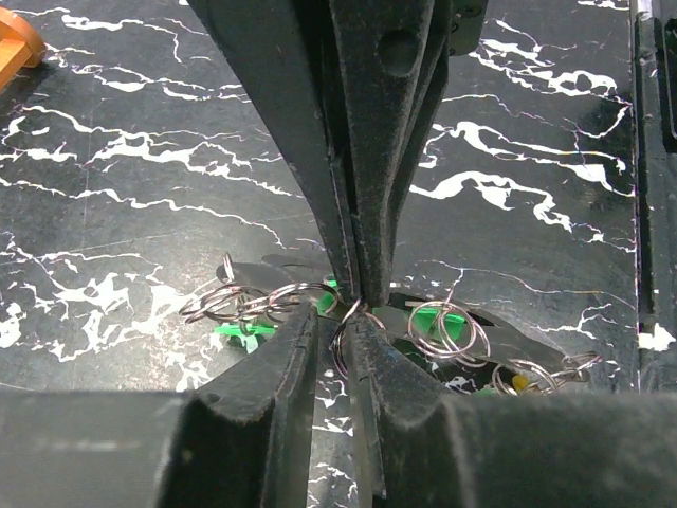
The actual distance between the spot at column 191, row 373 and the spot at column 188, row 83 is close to 20.5 cm.
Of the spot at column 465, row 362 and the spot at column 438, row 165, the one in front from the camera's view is the spot at column 465, row 362.
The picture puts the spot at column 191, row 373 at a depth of 22.4 cm.
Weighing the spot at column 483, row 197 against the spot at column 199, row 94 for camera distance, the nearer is the spot at column 483, row 197.
